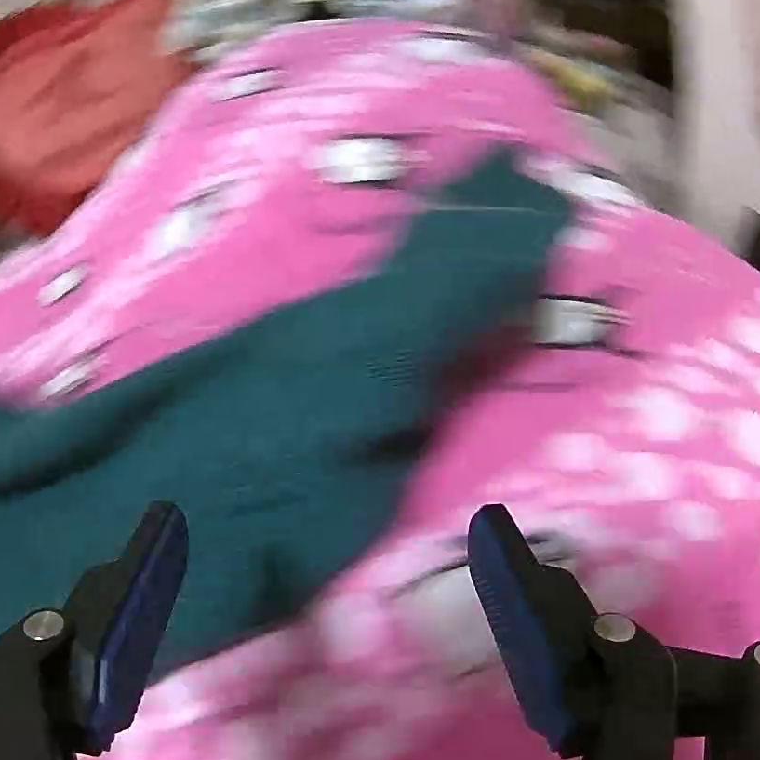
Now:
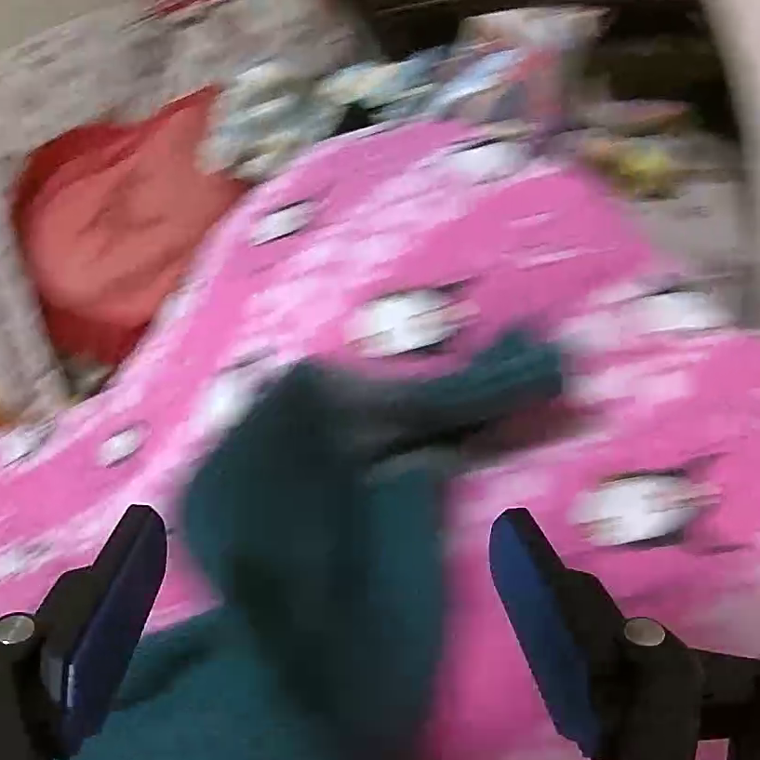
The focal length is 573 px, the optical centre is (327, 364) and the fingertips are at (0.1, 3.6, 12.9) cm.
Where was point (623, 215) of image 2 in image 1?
[564, 113]
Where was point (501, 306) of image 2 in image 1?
[450, 156]
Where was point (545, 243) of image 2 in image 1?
[492, 118]
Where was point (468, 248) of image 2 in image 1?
[421, 110]
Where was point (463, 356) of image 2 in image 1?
[413, 192]
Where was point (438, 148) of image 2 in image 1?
[398, 35]
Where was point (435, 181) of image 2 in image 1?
[394, 59]
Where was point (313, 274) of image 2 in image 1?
[274, 122]
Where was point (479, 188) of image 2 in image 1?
[434, 68]
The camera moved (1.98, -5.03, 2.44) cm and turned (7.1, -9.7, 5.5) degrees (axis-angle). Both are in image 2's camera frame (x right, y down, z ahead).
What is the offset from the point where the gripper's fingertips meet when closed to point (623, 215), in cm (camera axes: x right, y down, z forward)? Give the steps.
Match in image 1: (564, 113)
Lens distortion: too large to triangulate
Estimated depth ≈ 24.3 cm
Right of the camera ≈ 14.3 cm
Down from the camera ≈ -7.2 cm
From the fingertips = (right, down, depth) − fingertips = (14.3, -7.2, 24.3) − (0.1, 3.6, 12.9) = (14.2, -10.8, 11.4) cm
Between the fingers? no
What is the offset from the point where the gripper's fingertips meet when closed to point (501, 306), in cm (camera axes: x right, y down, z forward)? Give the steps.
Match in image 1: (450, 156)
Lens distortion: too large to triangulate
Estimated depth ≈ 23.2 cm
Right of the camera ≈ 7.3 cm
Down from the camera ≈ -2.4 cm
From the fingertips = (right, down, depth) − fingertips = (7.3, -2.4, 23.2) − (0.1, 3.6, 12.9) = (7.2, -6.0, 10.3) cm
Between the fingers? no
